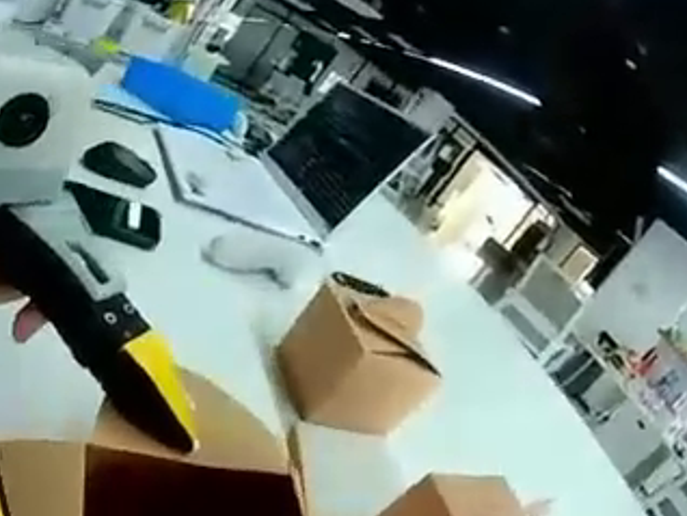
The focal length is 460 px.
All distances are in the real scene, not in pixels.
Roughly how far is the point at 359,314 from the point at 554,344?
8.323 ft

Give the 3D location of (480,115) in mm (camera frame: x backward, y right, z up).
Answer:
(-5239, 1656, 1803)

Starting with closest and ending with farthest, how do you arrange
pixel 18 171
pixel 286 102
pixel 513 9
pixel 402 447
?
pixel 18 171, pixel 402 447, pixel 513 9, pixel 286 102

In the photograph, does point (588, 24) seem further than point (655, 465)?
Yes

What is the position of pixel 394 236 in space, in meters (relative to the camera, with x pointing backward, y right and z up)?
(-1.200, 0.133, 0.059)

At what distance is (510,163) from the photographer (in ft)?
16.980

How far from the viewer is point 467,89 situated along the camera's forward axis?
525.7cm

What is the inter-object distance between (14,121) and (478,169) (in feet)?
18.164

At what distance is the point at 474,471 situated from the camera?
1.446 ft

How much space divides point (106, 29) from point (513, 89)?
4206mm

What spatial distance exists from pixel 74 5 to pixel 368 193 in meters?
1.810

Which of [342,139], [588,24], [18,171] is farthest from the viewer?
[588,24]

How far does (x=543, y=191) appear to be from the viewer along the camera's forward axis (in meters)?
5.136

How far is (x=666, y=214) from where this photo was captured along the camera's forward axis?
4.167 metres

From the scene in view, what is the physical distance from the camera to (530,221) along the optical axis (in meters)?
5.220

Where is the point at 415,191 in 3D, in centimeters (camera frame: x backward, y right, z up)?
(-547.5, 87.2, 83.3)

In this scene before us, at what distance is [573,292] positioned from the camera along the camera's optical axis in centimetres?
249.7

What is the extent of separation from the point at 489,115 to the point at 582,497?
5.323m

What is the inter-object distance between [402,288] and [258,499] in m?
0.693

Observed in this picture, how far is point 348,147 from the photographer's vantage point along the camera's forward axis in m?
0.788

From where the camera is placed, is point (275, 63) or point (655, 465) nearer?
point (655, 465)

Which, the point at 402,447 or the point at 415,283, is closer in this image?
the point at 402,447

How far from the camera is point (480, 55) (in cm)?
448.3
